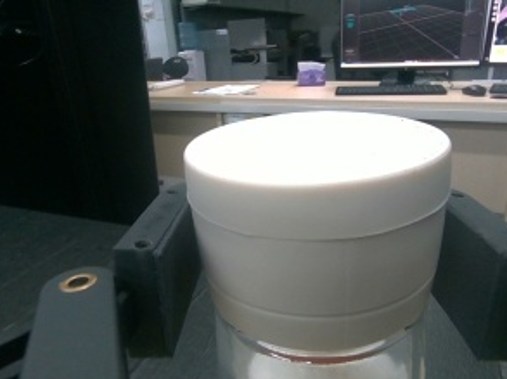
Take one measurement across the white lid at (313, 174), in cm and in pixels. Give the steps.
Physical size: about 5.0 cm
Endpoints: (186, 174), (449, 174)
Size in pixels = 449 - 186 = 263 px
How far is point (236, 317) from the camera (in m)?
0.076
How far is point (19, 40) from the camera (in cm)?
116.1
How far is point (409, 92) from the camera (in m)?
1.440
